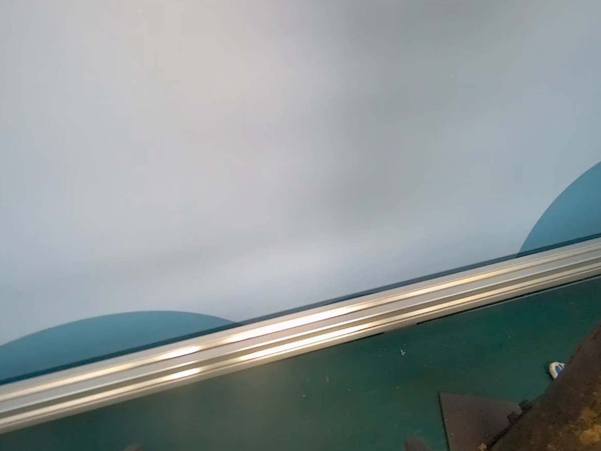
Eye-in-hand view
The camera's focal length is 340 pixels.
Tell me the along-axis distance from the gripper's tips to the aluminium rail located at (266, 339). [cm] No need to be exact.

22

